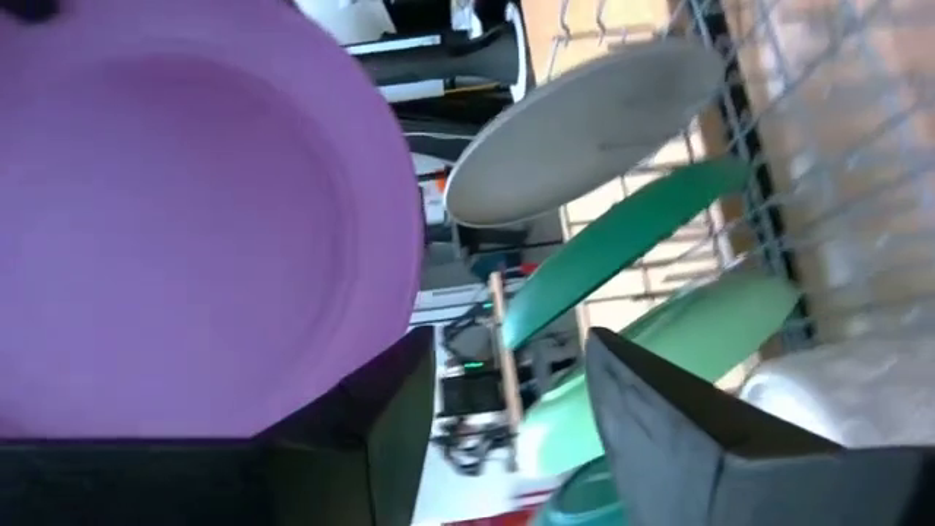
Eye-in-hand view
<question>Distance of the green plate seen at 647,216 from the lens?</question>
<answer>~30.0 cm</answer>
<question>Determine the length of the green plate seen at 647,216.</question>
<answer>~19.8 cm</answer>
